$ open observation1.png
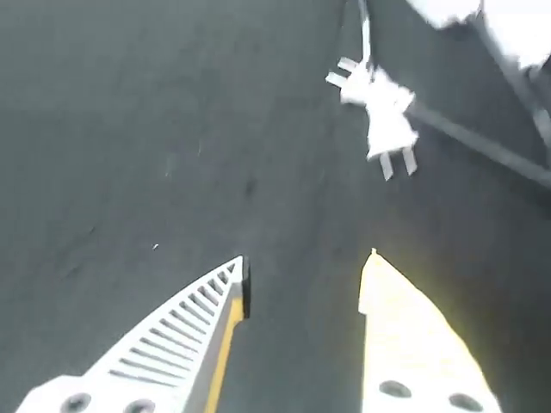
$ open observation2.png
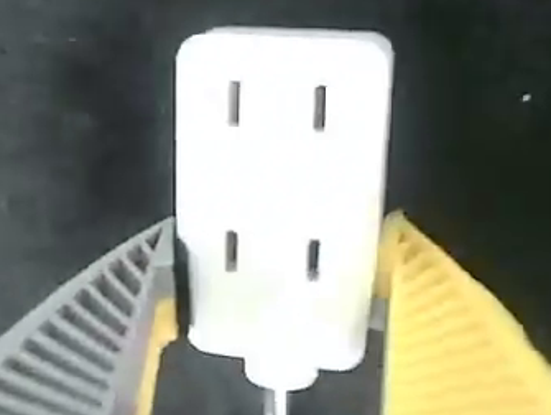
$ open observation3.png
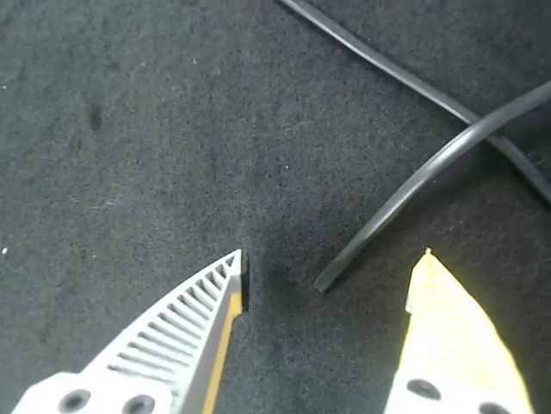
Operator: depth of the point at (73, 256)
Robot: 0.145m
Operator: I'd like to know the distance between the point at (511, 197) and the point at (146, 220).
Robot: 0.119m
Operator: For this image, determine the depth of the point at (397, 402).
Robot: 0.071m
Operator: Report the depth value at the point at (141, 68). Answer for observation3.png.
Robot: 0.139m
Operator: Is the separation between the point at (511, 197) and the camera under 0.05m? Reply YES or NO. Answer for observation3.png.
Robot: NO
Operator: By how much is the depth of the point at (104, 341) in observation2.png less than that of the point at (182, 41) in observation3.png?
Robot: 0.038m
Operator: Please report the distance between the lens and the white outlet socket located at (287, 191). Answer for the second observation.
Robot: 0.107m
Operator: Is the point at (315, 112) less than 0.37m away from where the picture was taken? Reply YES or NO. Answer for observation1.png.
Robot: YES
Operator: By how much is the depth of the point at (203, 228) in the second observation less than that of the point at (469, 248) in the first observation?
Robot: 0.083m
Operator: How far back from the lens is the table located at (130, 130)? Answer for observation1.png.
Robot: 0.243m
